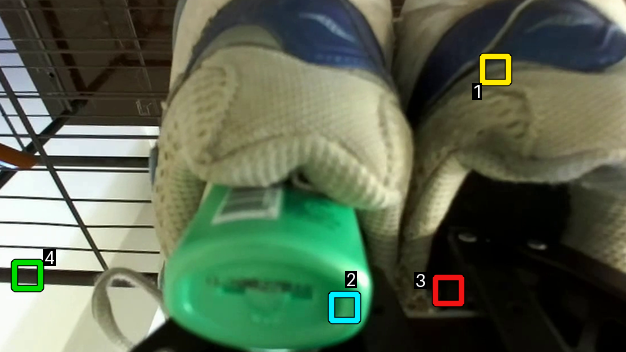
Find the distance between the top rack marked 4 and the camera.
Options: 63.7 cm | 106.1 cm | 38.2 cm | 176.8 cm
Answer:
38.2 cm
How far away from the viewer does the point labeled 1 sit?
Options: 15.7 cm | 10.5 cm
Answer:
10.5 cm
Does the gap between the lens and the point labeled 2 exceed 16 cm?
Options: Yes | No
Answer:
No
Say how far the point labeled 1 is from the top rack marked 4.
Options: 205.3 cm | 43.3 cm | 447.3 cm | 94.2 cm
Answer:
43.3 cm
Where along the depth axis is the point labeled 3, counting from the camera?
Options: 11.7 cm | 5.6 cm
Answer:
11.7 cm
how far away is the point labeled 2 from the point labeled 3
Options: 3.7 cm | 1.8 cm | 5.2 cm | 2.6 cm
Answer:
5.2 cm
